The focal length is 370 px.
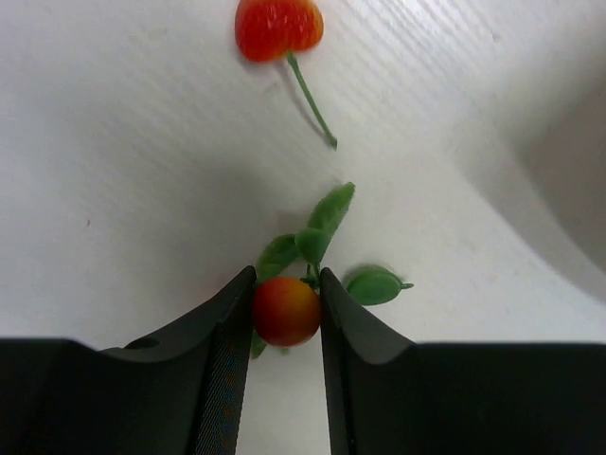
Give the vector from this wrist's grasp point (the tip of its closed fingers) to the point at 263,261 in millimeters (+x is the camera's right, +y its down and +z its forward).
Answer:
(-10, -5, 1)

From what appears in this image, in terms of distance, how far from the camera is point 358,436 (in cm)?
6.1

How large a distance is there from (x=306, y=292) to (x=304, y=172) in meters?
0.046

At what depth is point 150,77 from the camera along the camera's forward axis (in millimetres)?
123

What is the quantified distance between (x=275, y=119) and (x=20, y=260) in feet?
0.392

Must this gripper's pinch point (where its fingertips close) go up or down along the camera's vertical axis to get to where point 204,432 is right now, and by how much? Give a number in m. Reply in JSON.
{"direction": "down", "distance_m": 0.022}

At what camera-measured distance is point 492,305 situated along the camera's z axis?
0.569 feet

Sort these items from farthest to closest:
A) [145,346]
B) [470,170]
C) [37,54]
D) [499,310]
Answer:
[499,310], [470,170], [37,54], [145,346]

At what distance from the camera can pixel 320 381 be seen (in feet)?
0.623

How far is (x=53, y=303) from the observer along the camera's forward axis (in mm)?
161

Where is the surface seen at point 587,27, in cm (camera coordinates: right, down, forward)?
(9.4, -6.8, 12.2)

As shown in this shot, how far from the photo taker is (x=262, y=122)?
0.432 ft

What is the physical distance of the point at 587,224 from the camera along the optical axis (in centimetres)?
15.6

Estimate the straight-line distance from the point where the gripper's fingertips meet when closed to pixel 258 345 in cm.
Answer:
4.2

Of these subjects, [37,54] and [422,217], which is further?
[422,217]

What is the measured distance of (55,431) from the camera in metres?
0.032

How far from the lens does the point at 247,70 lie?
0.124 meters

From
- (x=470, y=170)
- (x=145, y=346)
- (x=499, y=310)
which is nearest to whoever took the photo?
(x=145, y=346)

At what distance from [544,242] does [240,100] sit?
140mm

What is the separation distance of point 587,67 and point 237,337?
147 millimetres

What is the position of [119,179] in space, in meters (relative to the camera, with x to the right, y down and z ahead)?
(-0.069, -0.020, 0.138)

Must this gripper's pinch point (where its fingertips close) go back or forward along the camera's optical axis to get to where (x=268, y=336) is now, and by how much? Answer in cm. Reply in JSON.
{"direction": "back", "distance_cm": 2.8}

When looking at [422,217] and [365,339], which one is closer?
[365,339]

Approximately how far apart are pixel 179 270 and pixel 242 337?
62 mm

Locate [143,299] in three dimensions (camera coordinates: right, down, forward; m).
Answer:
(-0.070, 0.029, 0.162)

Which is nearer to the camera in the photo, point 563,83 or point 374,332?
point 374,332

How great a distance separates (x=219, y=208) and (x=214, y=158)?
0.064 feet
